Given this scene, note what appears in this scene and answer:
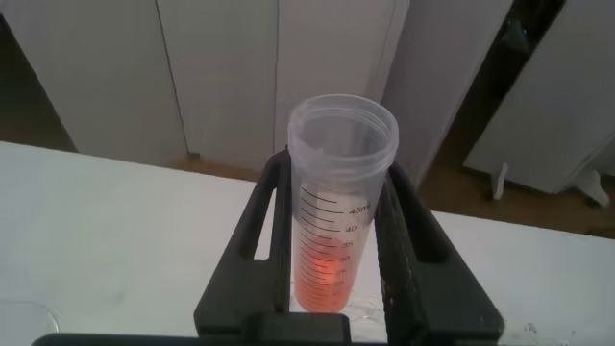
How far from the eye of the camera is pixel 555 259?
1.180 ft

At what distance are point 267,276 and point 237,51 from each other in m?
1.06

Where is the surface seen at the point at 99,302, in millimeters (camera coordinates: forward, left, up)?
(277, 184, -113)

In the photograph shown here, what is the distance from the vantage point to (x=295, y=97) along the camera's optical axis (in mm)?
1016

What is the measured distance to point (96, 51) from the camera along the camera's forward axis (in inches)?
38.62

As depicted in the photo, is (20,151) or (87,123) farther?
(87,123)

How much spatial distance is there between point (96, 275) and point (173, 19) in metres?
0.94

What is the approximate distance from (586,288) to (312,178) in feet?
1.33

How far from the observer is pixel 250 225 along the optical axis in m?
0.09

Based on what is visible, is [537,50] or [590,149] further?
[590,149]

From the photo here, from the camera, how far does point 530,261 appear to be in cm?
35.5

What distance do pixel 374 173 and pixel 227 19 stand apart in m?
1.01

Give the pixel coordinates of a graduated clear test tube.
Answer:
(338, 221)

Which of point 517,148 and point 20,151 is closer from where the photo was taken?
point 20,151

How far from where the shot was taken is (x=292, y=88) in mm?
1013

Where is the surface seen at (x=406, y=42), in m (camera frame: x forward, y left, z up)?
(0.872, -0.287, 0.375)

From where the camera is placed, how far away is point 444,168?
1484 mm

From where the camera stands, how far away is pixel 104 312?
0.891 feet
